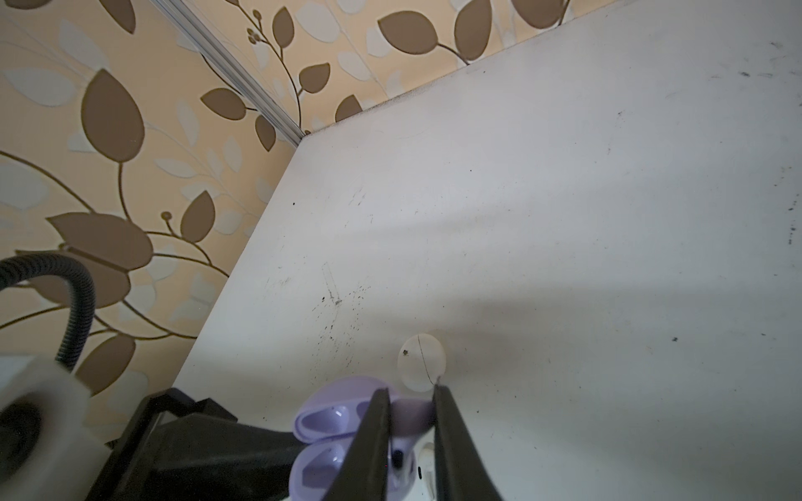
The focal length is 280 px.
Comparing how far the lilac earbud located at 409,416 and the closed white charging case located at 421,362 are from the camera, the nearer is the lilac earbud.
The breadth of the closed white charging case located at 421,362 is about 45 millimetres.
